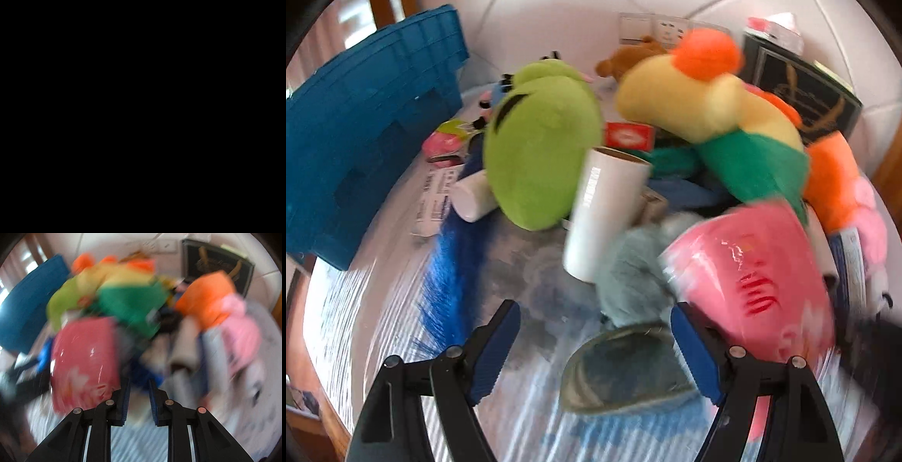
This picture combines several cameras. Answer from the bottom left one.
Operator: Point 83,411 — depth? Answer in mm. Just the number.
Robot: 67
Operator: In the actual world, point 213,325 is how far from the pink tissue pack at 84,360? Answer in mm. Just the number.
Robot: 178
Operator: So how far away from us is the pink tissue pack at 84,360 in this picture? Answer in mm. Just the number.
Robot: 102
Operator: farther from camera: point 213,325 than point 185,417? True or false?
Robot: true
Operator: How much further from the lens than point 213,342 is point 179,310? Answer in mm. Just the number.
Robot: 66
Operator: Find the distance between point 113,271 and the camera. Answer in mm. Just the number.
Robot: 124
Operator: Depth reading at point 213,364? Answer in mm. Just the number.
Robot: 119
